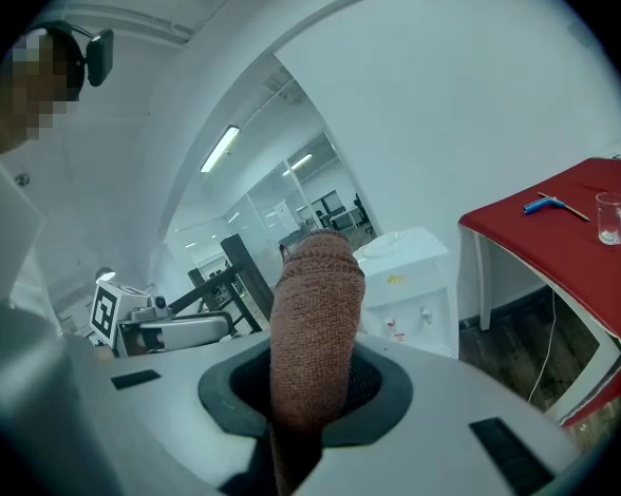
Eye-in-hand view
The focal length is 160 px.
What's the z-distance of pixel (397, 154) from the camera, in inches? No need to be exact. Around 25 inches.
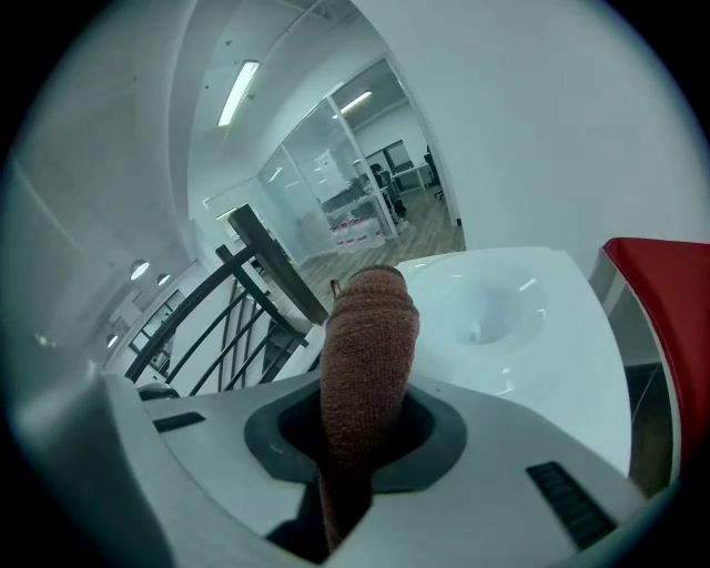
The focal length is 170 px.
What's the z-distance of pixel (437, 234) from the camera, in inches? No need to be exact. Around 83 inches.
